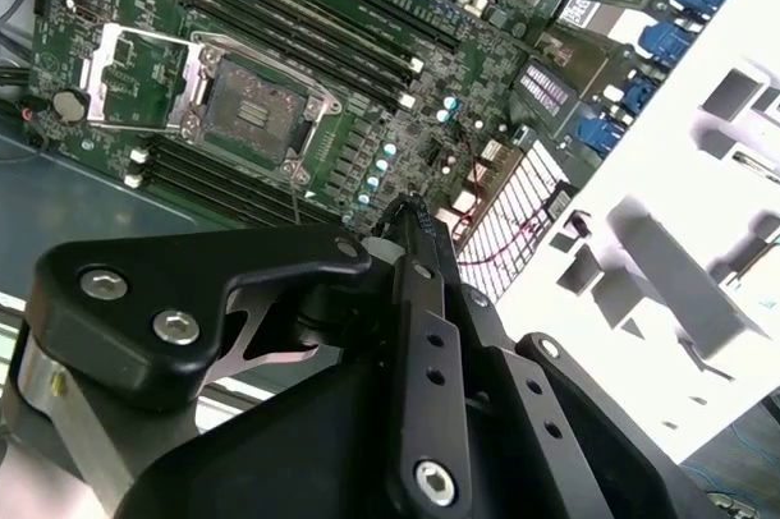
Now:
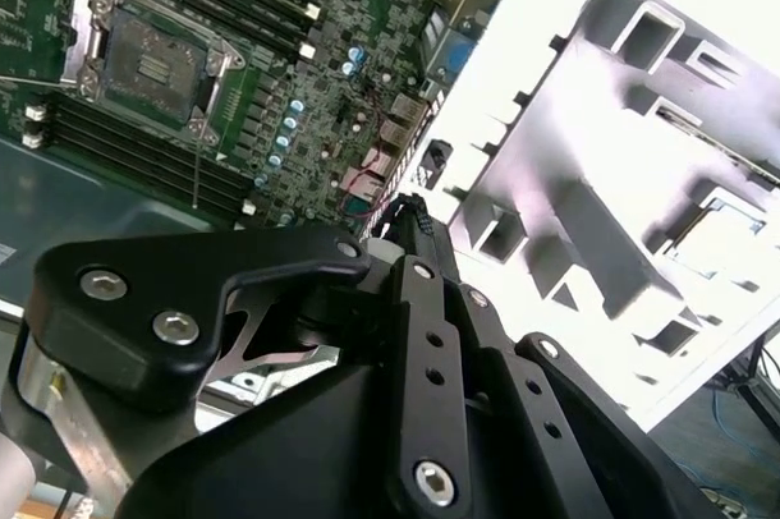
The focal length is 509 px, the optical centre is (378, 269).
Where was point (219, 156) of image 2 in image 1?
[308, 194]
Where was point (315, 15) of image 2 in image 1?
[418, 69]
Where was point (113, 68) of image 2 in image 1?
[214, 113]
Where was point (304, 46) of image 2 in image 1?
[405, 96]
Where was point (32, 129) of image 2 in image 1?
[134, 170]
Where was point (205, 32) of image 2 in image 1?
[306, 80]
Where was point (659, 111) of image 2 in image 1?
[735, 156]
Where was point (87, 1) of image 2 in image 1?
[198, 54]
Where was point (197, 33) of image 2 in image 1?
[299, 81]
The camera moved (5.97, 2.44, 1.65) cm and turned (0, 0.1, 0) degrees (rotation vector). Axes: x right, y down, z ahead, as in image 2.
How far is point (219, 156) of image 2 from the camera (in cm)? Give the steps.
Same point in image 1: (308, 194)
Lens distortion: small
Corrected for the turn = (308, 194) rotated by (0, -0.1, 0) degrees = (307, 194)
Disparity in x = 307 − 219 = 88 px
Pixels from centre = 307 − 378 = -71 px
Depth = (focal length × move right − pixels from centre × move ahead) ÷ disparity = (509 × 5.97 − (-71) × 1.65) ÷ 88 = (3038.73 − (-117.15)) ÷ 88 = 3155.88 ÷ 88 = 35.9 cm
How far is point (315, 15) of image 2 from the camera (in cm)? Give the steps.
Same point in image 1: (418, 69)
Lens distortion: small
Corrected for the turn = (418, 69) rotated by (0, -0.1, 0) degrees = (417, 69)
Disparity in x = 417 − 315 = 102 px
Pixels from centre = 417 − 378 = 39 px
Depth = (focal length × move right − pixels from centre × move ahead) ÷ disparity = (509 × 5.97 − 39 × 1.65) ÷ 102 = (3038.73 − 64.35) ÷ 102 = 2974.38 ÷ 102 = 29.2 cm
